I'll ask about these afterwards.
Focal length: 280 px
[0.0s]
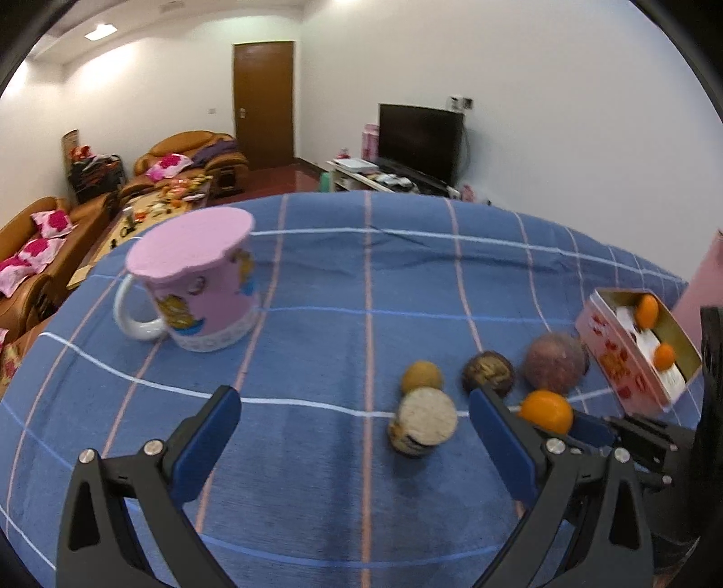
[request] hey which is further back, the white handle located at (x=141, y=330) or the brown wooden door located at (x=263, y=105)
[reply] The brown wooden door is more distant.
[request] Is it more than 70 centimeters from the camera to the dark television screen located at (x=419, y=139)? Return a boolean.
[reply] True
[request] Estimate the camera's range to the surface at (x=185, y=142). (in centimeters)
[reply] I'd say 253.3 centimeters.
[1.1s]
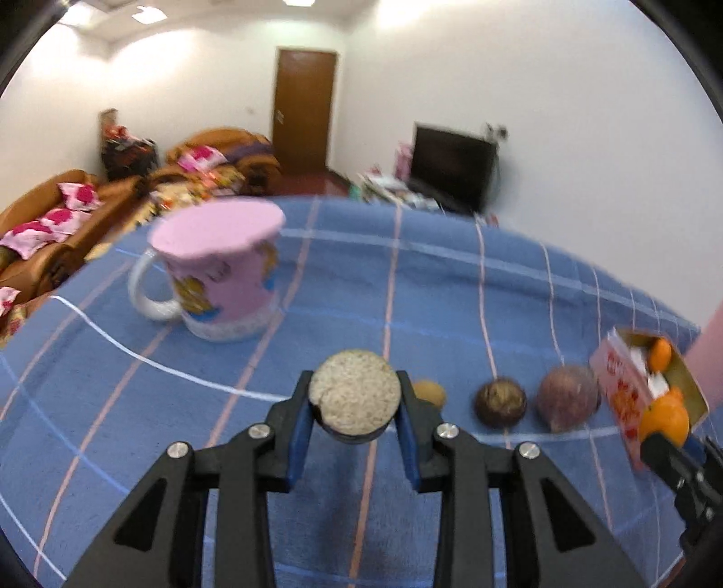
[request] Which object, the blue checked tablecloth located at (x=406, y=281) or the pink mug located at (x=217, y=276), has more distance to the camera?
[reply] The blue checked tablecloth.
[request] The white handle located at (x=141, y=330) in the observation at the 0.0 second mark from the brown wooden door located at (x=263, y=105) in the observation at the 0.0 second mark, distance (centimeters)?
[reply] Estimated: 424.8 centimeters.
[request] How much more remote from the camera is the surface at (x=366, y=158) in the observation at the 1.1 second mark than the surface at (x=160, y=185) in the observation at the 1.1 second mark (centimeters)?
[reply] Around 72.5 centimeters, I think.
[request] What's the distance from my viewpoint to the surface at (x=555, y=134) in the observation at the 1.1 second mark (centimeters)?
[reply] The surface at (x=555, y=134) in the observation at the 1.1 second mark sits about 89.3 centimeters away.
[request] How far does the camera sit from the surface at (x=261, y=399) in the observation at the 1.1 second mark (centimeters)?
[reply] I'd estimate 15.6 centimeters.
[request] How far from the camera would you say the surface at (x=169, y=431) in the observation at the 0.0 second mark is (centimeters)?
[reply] Estimated at 13.6 centimeters.
